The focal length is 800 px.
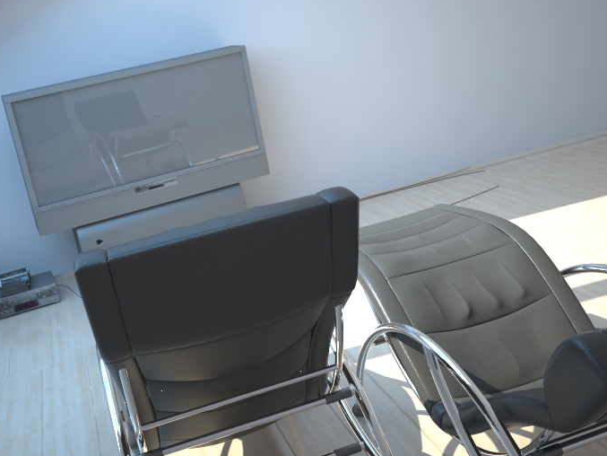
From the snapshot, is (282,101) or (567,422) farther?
(282,101)

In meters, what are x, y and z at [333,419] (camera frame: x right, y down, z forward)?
(0.13, 0.81, 3.42)

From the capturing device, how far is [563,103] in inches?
274

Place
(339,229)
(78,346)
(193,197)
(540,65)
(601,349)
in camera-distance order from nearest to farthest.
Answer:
1. (601,349)
2. (339,229)
3. (78,346)
4. (193,197)
5. (540,65)

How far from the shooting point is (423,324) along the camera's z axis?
9.46ft

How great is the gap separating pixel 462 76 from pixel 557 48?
0.92 m

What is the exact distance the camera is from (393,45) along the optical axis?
20.8 feet

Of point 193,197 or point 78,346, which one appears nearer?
point 78,346

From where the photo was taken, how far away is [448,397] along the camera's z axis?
8.09ft

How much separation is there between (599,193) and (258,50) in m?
2.67

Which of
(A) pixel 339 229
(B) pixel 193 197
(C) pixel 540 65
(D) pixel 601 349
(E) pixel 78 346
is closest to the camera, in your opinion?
(D) pixel 601 349

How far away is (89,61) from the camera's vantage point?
222 inches

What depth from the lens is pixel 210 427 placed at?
2614mm

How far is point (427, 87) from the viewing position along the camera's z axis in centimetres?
652

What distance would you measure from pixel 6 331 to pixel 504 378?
3.47 meters

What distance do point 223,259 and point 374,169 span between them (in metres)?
4.63

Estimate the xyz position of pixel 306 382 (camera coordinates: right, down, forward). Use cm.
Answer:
(1, 52, 271)

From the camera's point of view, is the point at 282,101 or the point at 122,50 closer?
the point at 122,50

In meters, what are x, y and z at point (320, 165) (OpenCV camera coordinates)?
(0.14, -0.50, 6.38)

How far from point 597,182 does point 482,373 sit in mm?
3541

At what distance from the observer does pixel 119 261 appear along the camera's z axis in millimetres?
1903

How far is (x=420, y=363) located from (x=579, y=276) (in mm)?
1949

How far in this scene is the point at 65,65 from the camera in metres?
5.58
